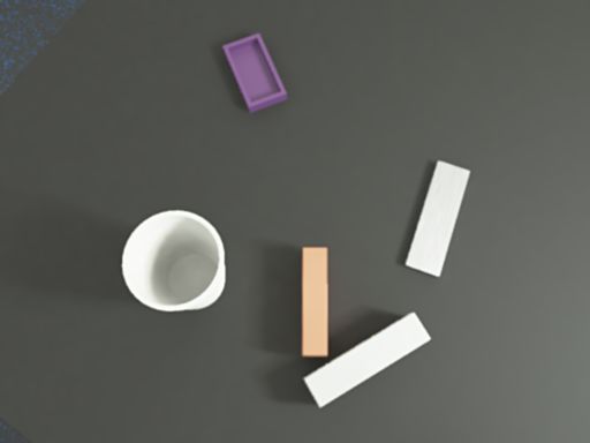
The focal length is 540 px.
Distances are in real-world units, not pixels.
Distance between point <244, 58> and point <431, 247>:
28.0 cm
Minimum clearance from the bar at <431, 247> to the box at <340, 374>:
4.6 cm
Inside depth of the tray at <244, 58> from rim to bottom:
0.8 cm
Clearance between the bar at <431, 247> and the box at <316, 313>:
7.7 cm
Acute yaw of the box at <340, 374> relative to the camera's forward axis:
60 deg
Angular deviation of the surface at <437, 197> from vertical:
90 deg
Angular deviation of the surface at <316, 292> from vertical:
90 deg
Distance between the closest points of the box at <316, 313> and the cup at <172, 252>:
7.1 cm
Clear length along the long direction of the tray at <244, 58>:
7.0 cm
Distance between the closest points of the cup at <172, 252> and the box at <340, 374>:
10.5 cm
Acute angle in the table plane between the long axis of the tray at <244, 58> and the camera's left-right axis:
68 deg
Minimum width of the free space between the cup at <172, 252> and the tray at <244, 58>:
15.3 cm
